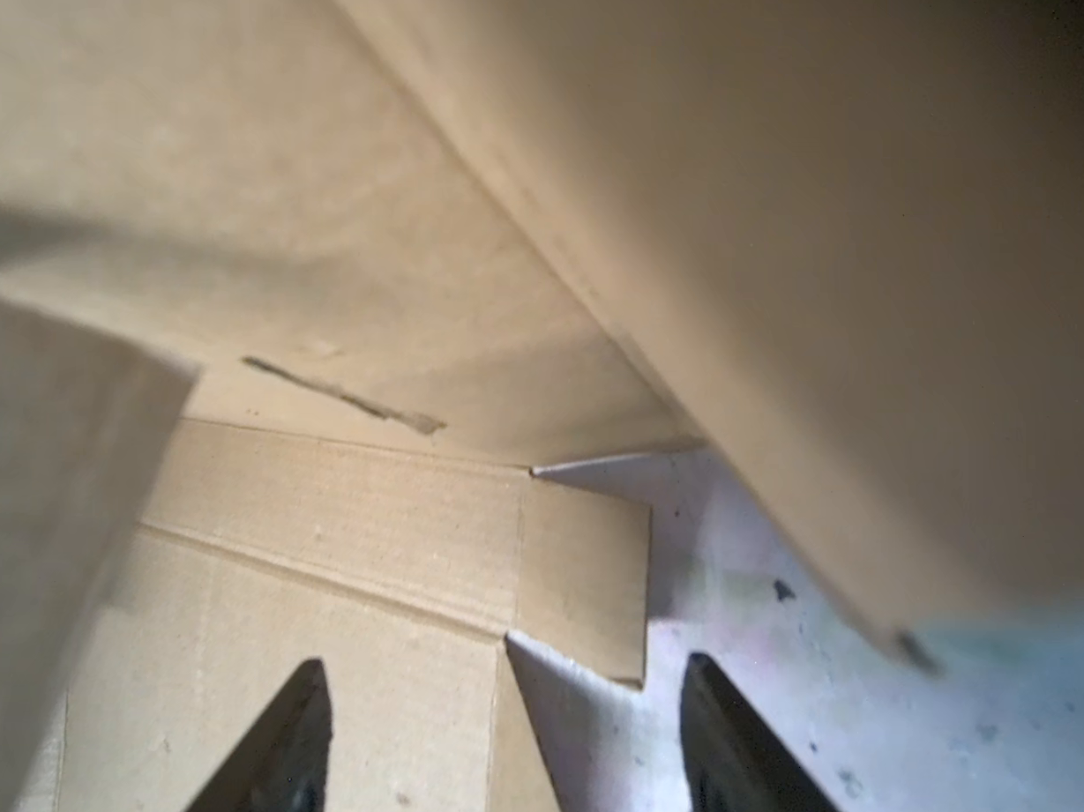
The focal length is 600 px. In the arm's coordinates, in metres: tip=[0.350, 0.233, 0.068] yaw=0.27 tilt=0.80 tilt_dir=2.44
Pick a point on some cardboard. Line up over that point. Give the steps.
Cardboard: at (361, 557)
Spot straight below the gripper: (600, 614)
Offset right in the image ≈ -0.074 m
Offset up in the image ≈ 0.006 m
Image right, in the arm's axes = (cos(yaw), sin(yaw)) = (cos(0.27), sin(0.27)) = (0.964, 0.267)
Image up, in the arm's axes = (-sin(yaw), cos(yaw)) = (-0.267, 0.964)
Move = offset right × image right + offset up × image up = -0.074 × (0.964, 0.267) + 0.006 × (-0.267, 0.964) = (-0.073, -0.014) m
Goal = tip + move = (0.350, 0.233) + (-0.073, -0.014) = (0.277, 0.219) m
Length of the move = √((-0.073)² + (-0.014)²) = 0.074 m
Lined up before the move (within 0.02 m)? 0.074 ≥ 0.02, so no
